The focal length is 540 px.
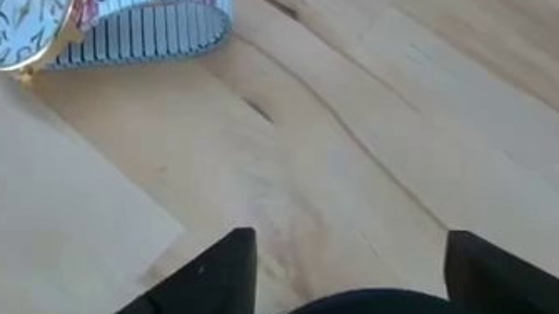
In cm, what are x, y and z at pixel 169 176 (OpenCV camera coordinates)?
(-3.5, 0.6, 17.3)

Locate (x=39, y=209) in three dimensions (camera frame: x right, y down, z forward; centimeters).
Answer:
(-7.3, 1.6, 16.8)

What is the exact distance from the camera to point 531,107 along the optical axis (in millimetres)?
187

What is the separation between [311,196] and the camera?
173 millimetres

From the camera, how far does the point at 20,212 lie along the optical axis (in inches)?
6.59

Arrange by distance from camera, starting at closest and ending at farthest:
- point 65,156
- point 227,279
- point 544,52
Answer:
point 227,279, point 65,156, point 544,52

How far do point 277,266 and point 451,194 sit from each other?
61 millimetres

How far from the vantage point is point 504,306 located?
0.08 m

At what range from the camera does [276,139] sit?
7.04 inches

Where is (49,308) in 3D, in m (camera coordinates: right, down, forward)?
(-0.067, 0.044, 0.159)

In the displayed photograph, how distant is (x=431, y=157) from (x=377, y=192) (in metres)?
0.02

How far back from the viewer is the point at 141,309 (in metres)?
0.07

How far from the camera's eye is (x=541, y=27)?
0.20m

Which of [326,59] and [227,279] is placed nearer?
[227,279]

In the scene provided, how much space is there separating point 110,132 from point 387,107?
92 mm

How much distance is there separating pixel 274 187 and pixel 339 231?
25 mm

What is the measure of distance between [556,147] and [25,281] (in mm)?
175

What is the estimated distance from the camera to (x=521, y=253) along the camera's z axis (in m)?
0.17

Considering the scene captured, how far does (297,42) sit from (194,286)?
0.13 meters

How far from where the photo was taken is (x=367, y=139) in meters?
0.18

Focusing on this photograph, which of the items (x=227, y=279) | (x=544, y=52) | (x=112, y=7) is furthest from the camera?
(x=544, y=52)

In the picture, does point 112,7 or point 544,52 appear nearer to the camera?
point 112,7

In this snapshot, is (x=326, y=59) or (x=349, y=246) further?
(x=326, y=59)
